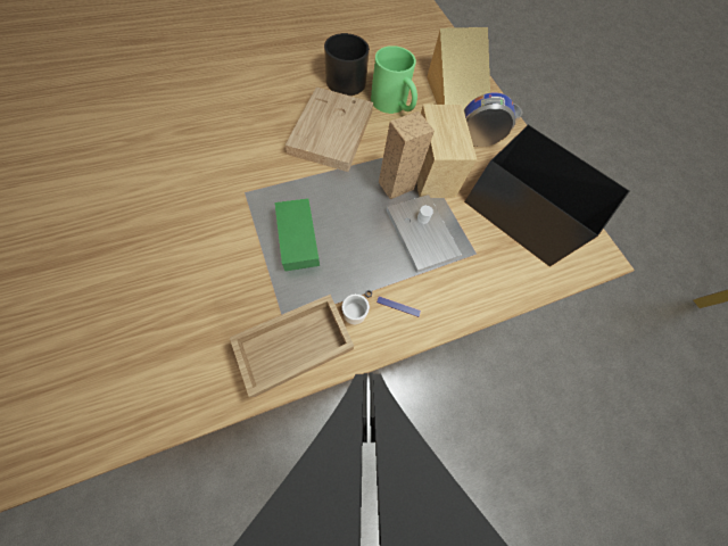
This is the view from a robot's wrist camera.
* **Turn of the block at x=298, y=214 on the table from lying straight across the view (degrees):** 78°
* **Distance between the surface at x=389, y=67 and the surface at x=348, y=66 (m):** 0.081 m
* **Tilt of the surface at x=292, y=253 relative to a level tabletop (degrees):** 0°
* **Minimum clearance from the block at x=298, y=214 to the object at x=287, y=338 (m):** 0.055 m
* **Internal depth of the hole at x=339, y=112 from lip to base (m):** 0.005 m
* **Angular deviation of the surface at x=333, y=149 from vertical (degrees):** 90°
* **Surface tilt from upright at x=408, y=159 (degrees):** 0°
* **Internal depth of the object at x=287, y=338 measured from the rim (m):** 0.022 m
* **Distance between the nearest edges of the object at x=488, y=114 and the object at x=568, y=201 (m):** 0.043 m
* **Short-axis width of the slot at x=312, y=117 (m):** 0.023 m
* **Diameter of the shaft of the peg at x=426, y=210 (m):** 0.019 m
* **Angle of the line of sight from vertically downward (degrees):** 23°
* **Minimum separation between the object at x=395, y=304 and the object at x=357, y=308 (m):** 0.018 m
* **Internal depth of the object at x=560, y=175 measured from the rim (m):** 0.093 m
